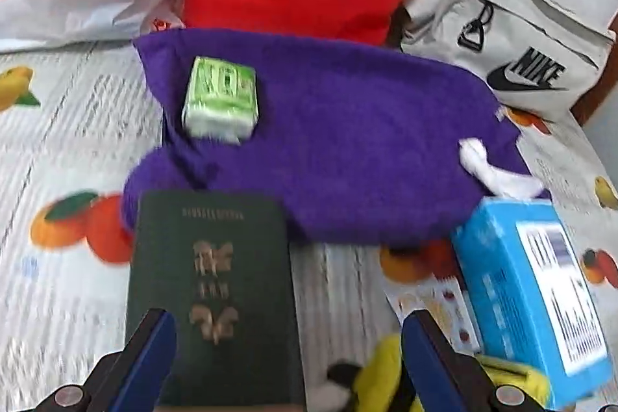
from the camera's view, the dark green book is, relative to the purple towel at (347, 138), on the left.
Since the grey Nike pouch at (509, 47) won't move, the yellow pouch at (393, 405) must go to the right in the image to meet it.
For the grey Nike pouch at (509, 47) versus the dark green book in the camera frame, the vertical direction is up.
